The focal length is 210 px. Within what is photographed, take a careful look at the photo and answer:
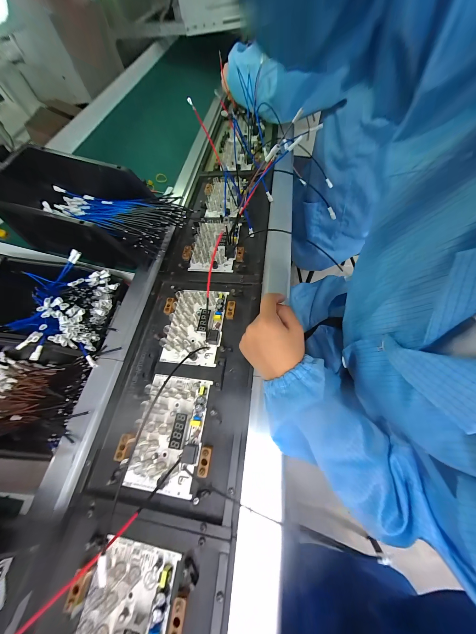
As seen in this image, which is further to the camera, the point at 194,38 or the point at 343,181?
the point at 194,38

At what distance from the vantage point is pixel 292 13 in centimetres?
16.3

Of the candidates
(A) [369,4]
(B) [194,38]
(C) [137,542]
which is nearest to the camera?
(A) [369,4]

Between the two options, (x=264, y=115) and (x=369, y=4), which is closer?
(x=369, y=4)

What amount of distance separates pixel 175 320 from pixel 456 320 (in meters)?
0.333

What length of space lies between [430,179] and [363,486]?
1.044 feet

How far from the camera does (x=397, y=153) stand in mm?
212

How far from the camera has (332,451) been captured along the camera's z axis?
0.791 ft

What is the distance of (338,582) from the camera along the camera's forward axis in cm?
36.0

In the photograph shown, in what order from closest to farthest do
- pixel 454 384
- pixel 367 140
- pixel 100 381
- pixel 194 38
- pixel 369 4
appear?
1. pixel 454 384
2. pixel 369 4
3. pixel 100 381
4. pixel 367 140
5. pixel 194 38

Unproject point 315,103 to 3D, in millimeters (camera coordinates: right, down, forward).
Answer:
(198, -544, 538)

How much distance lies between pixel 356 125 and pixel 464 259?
2.076ft

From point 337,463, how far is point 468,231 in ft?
0.837

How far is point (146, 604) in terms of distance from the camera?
21.3cm

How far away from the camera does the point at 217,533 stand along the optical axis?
226 mm

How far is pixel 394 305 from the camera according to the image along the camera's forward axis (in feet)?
0.737

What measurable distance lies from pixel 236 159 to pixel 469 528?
74.9cm

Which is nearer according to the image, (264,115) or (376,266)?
(376,266)

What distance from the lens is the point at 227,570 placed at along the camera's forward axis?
212 mm

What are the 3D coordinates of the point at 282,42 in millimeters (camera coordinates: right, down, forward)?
(39, -243, 187)

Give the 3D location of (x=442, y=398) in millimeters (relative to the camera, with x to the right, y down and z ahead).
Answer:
(148, 59, 153)

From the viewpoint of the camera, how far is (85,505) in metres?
0.249

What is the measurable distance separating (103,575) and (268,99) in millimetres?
865
